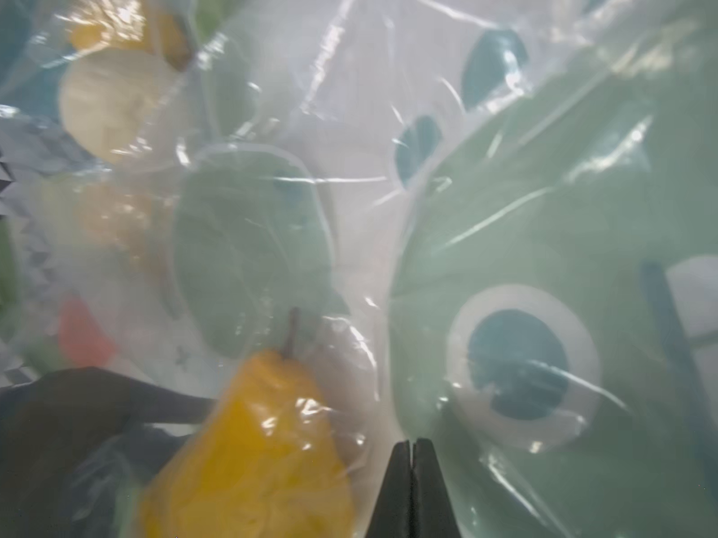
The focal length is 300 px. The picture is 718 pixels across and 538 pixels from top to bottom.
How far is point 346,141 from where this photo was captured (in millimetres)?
129

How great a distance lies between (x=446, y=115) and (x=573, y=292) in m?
0.065

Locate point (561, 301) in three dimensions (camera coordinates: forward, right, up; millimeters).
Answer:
(77, 55, -8)

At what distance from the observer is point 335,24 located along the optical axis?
129 mm

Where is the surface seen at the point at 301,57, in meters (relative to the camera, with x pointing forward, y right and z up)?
(0.141, -0.025, 0.089)

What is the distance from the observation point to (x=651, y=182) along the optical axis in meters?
0.063

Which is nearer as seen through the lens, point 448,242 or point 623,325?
point 623,325

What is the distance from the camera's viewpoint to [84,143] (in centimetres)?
20.0

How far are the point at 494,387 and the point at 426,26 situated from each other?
114mm

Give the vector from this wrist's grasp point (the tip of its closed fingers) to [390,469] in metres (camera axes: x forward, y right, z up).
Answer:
(-0.015, -0.006, 0.004)

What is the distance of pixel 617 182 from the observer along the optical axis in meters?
0.067

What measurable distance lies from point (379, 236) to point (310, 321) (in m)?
0.053

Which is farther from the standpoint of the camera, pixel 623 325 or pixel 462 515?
pixel 462 515

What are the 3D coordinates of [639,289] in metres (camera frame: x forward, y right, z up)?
(0.066, 0.068, -0.005)

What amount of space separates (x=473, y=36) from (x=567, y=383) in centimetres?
10.0

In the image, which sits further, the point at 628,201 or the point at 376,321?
the point at 376,321

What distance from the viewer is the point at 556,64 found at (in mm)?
76

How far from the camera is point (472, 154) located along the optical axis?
0.301ft

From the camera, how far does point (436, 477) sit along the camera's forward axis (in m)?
0.073

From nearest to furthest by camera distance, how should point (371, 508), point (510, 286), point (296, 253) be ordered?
point (510, 286)
point (371, 508)
point (296, 253)

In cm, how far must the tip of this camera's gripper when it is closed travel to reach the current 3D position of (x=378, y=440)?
2.6

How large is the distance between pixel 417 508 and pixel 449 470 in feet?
0.109

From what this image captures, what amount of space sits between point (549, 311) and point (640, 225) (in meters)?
0.028

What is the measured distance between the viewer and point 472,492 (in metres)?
0.089

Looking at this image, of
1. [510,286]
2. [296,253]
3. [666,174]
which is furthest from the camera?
[296,253]

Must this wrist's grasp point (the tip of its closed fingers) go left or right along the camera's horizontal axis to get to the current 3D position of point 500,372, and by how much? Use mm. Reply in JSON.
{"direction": "right", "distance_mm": 28}

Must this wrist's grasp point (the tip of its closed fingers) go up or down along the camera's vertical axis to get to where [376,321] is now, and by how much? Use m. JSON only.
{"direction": "up", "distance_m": 0.034}
